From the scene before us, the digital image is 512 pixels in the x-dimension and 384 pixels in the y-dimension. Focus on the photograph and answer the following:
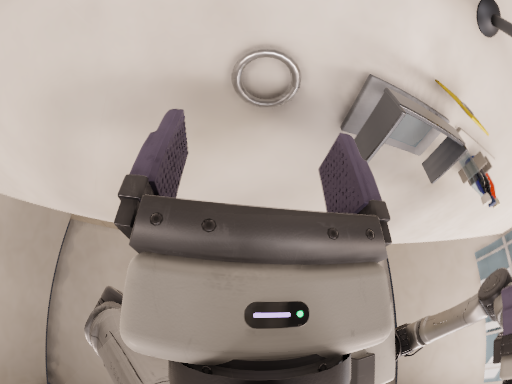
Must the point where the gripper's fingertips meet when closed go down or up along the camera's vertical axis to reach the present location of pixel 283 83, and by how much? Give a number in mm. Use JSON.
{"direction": "up", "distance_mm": 73}

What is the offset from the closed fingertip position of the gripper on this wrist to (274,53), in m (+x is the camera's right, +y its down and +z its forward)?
(0.013, -0.084, 0.017)

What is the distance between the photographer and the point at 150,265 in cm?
5.2

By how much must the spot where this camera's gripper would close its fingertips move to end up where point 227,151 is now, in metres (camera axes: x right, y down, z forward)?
(-0.040, -0.020, 0.133)

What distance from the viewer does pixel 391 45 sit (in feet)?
0.416

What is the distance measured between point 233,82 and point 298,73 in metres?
0.060

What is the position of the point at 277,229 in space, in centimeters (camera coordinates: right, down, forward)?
(0.7, 1.2, 6.7)

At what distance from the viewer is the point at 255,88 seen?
0.184 meters

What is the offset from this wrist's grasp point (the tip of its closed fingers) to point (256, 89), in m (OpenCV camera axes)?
(-0.002, -0.069, 0.058)

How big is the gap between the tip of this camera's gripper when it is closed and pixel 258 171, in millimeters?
167

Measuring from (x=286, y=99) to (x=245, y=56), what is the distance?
58mm

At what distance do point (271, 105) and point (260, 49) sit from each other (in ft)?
0.194

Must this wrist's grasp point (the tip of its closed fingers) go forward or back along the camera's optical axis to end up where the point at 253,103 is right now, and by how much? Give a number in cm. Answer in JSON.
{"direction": "forward", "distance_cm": 6.1}

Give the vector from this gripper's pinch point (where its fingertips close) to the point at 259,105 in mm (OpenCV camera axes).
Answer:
(1, -53, 63)

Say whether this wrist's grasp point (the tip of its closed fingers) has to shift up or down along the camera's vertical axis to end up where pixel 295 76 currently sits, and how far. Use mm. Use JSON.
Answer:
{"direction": "up", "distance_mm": 72}

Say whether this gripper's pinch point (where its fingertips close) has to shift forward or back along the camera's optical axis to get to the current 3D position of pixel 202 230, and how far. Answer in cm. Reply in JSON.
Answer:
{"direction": "back", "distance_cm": 6.5}

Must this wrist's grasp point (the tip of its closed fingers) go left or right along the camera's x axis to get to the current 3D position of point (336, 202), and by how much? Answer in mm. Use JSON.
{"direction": "right", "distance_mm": 46}

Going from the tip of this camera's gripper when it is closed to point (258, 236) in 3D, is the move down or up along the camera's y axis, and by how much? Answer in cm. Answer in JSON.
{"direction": "down", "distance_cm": 4.7}

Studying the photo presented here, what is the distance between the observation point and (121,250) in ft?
9.075

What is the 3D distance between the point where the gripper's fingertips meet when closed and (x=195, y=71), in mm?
109
